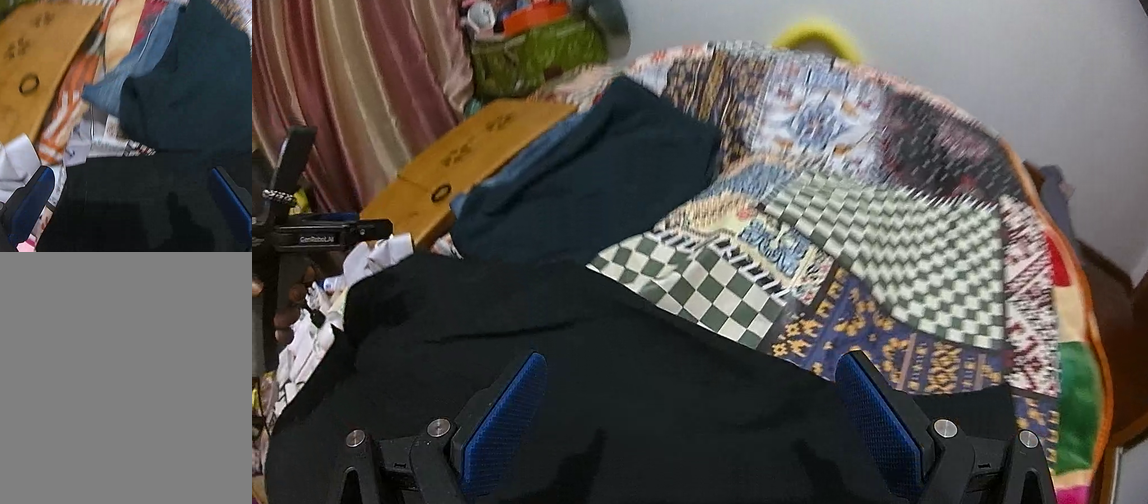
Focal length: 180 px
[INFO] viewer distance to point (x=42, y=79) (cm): 31.8
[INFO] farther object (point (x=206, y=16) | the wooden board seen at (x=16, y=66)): wooden board seen at (x=16, y=66)
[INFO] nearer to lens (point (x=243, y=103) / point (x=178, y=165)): point (x=178, y=165)
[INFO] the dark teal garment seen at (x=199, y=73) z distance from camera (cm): 25.7
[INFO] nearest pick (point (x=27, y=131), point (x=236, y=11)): point (x=27, y=131)
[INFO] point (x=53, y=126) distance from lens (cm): 31.9
